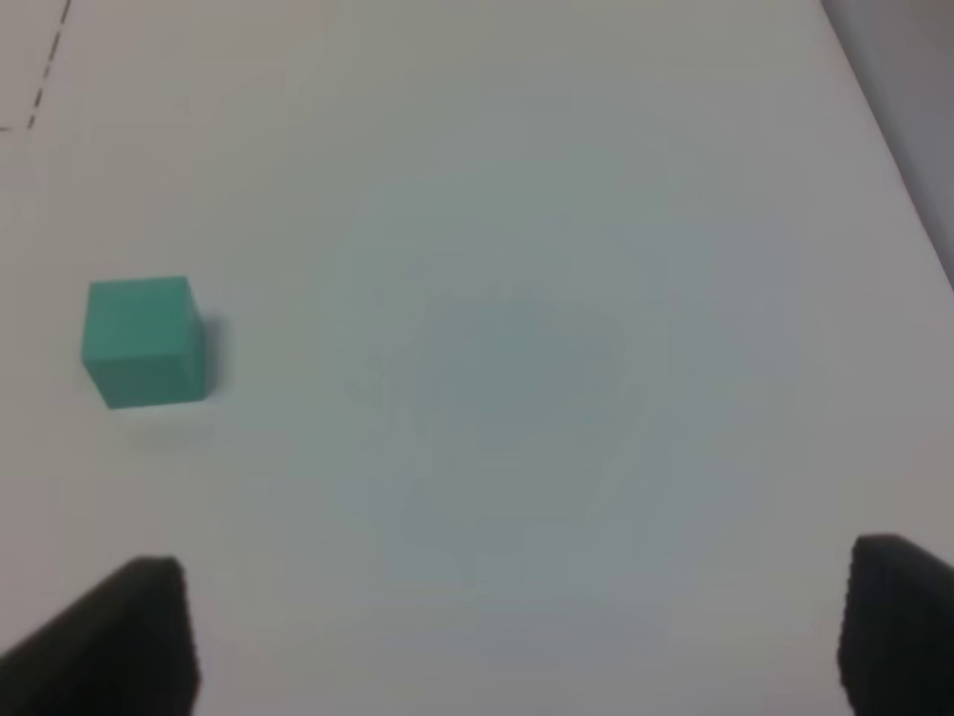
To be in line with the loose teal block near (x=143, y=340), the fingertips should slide 13.5 cm left.
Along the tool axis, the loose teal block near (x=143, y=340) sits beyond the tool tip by 26.1 cm.
